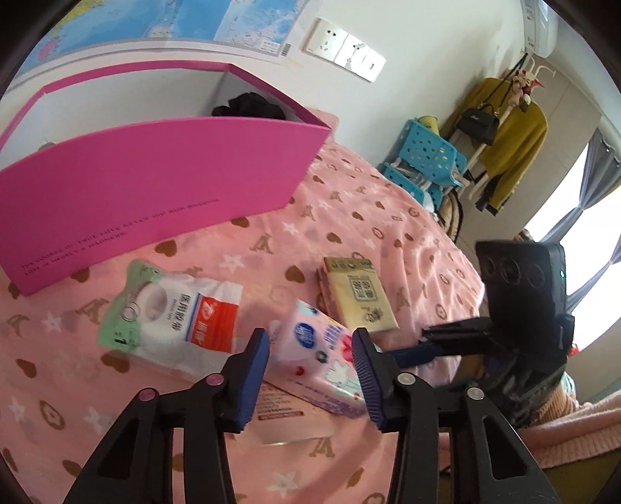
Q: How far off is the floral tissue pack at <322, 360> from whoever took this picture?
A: Around 12.5 cm
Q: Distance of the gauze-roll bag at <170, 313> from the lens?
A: Around 12.9 cm
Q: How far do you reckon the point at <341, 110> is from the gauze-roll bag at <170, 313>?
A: Around 60.5 cm
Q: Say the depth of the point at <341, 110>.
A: Around 50.8 cm
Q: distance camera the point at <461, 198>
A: Around 119.9 cm
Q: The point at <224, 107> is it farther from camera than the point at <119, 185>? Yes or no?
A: Yes
